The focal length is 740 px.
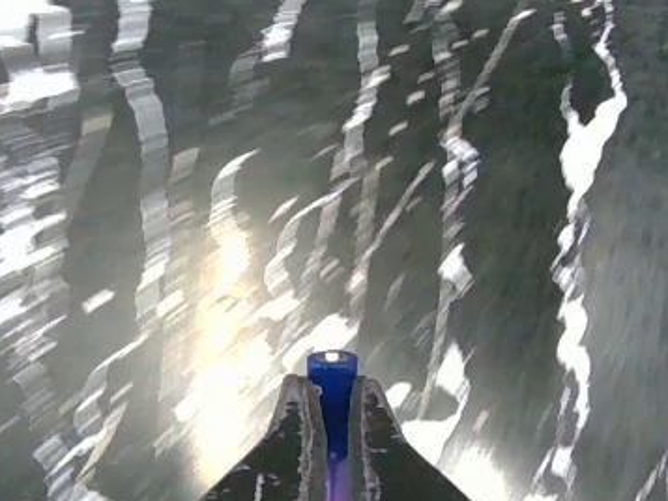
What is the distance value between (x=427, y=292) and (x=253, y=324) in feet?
0.196

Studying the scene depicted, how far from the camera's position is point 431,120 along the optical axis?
0.752ft

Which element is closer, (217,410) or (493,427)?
(493,427)

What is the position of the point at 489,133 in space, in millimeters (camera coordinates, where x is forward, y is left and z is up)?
(226, -48, 35)

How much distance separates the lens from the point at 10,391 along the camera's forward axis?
271 mm

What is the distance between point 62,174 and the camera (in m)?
0.259

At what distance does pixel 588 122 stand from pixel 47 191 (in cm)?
18.2

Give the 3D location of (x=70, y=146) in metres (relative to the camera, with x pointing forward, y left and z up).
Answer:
(0.257, 0.091, 0.035)

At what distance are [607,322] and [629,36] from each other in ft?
0.278

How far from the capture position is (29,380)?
0.269 m

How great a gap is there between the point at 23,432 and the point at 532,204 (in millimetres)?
201

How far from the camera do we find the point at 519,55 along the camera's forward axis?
22.2 cm

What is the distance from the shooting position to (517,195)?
22.6cm

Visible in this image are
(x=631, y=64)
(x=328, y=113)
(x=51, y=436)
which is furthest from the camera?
(x=51, y=436)

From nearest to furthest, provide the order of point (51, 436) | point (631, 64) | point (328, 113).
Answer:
point (631, 64)
point (328, 113)
point (51, 436)

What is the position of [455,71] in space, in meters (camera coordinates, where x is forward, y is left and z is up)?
(0.227, -0.037, 0.054)

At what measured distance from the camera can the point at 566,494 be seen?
0.753ft

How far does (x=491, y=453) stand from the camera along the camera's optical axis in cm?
23.4

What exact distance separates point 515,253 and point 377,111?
0.203 ft

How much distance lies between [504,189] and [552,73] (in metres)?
0.037

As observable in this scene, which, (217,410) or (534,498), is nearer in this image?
(534,498)

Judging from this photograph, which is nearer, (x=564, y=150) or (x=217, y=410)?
(x=564, y=150)

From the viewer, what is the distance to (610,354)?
0.223 meters
